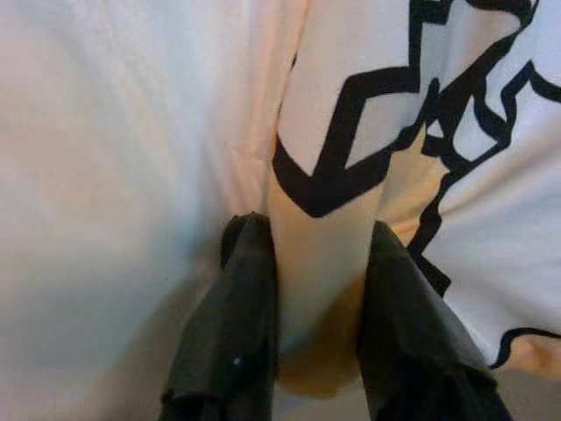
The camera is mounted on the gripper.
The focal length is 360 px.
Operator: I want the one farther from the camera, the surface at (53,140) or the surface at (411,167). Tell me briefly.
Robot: the surface at (411,167)
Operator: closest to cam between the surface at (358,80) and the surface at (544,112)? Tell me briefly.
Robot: The surface at (358,80) is nearer.
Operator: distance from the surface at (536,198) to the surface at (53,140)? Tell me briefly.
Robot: Estimated: 13.3 centimeters.
